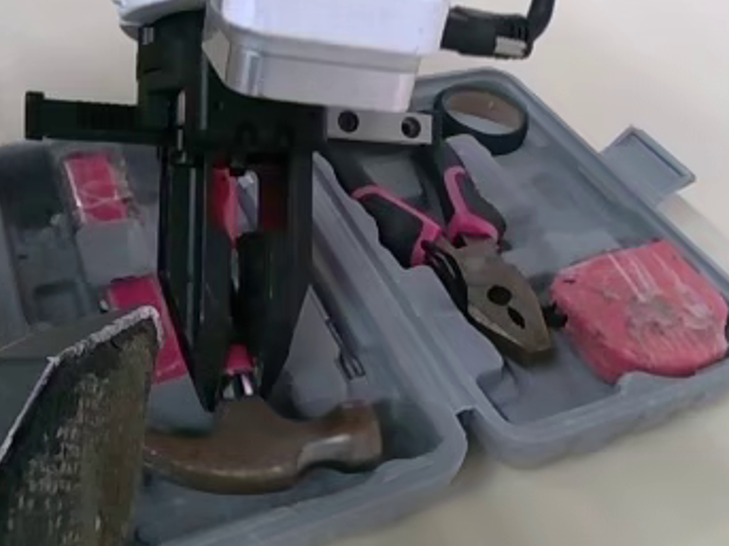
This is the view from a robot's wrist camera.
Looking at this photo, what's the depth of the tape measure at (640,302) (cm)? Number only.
29.0
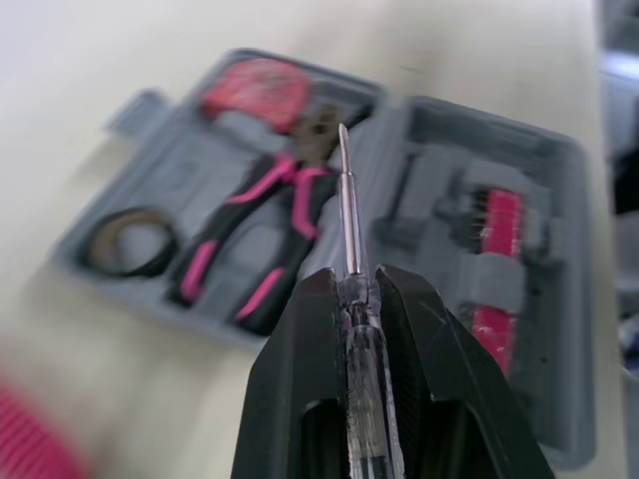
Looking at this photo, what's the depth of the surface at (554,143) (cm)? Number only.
24.3
